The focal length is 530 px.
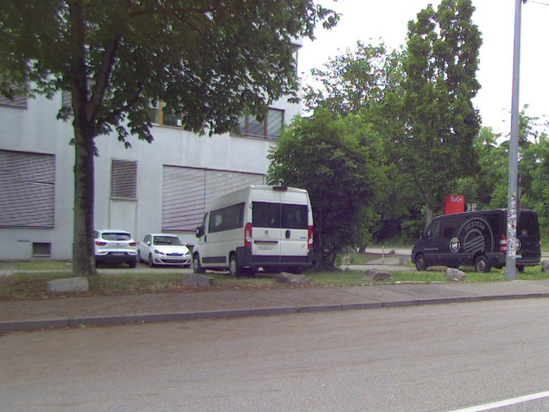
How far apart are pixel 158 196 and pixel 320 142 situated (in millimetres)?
14503

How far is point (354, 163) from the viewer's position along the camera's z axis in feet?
61.5

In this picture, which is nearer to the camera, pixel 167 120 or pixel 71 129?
pixel 71 129

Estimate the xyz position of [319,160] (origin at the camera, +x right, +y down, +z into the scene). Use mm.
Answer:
(1536, -1464, 17818)

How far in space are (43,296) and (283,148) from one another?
1066 cm

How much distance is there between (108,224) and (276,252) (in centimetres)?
1627

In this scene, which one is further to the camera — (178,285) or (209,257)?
(209,257)

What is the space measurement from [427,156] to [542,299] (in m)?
16.1

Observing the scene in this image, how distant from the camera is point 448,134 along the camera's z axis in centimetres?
2578

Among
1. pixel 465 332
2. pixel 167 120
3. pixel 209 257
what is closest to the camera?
pixel 465 332

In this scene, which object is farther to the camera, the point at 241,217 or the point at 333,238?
the point at 333,238

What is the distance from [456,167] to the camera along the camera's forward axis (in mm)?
27380

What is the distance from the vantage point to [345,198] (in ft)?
58.5

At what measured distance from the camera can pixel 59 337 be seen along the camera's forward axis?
781cm

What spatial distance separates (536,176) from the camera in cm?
5009

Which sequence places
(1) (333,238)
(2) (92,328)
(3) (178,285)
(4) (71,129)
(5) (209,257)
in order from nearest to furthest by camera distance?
(2) (92,328) → (3) (178,285) → (4) (71,129) → (5) (209,257) → (1) (333,238)

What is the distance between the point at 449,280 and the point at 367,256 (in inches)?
616

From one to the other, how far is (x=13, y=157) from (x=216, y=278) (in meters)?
17.9

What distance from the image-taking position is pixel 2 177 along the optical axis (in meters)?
26.8

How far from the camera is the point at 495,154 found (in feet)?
188

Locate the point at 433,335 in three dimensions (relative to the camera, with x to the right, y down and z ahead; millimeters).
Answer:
(2387, 1864, 7662)

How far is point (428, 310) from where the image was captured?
992 cm

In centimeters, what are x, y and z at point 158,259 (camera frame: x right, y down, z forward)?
(-505, 232, 2448)
